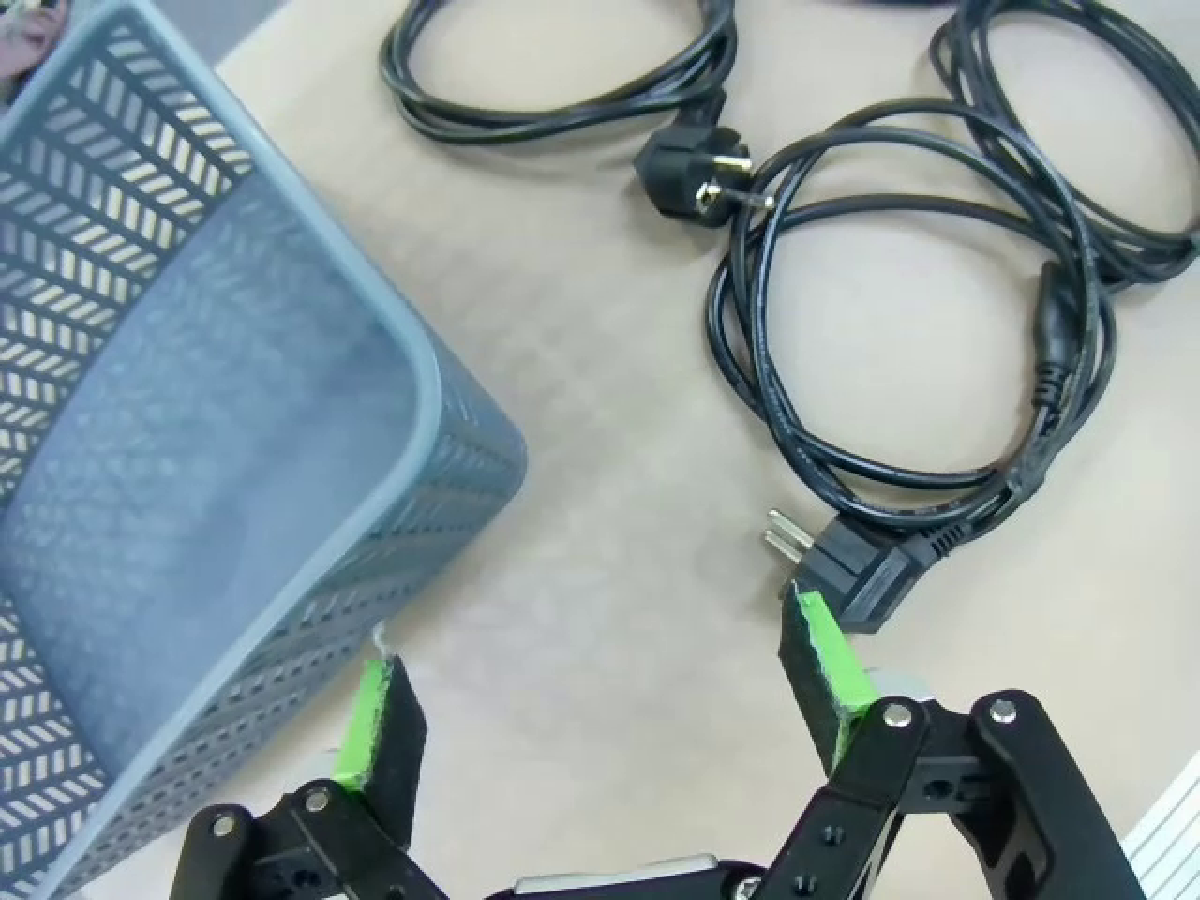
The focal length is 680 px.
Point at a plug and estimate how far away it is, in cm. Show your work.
Pixel: (859, 567)
Opposite edges: (852, 633), (864, 526)
Size in the image = sqrt((864 - 852)^2 + (633 - 526)^2) = 108 px
Real size ≈ 3.5 cm
Depth = focal length * real size / size in the image = 680 * 3.5 / 108 = 22.0 cm
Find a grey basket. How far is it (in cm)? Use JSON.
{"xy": [248, 454], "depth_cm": 25.9}
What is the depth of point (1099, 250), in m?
0.209
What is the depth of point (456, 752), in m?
0.245
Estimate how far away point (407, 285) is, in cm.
26.1
